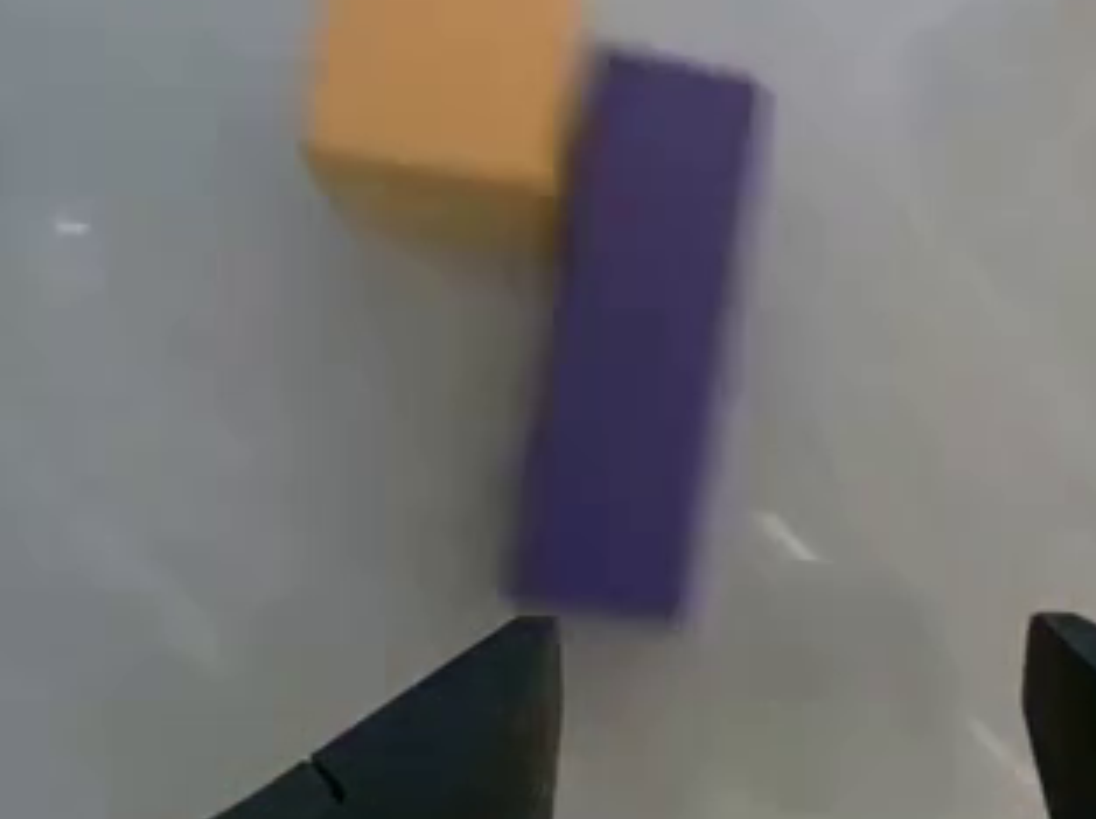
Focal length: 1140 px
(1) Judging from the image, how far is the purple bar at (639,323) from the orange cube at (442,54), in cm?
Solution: 4.0 cm
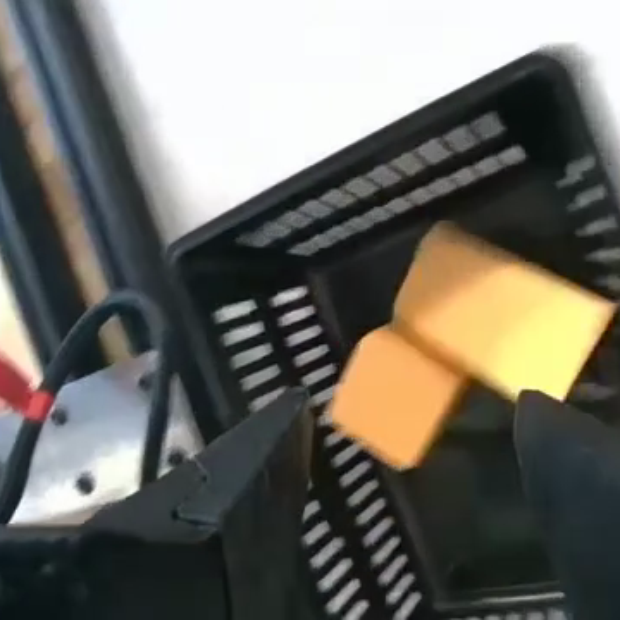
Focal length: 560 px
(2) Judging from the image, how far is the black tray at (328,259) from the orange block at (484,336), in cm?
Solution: 6.7 cm
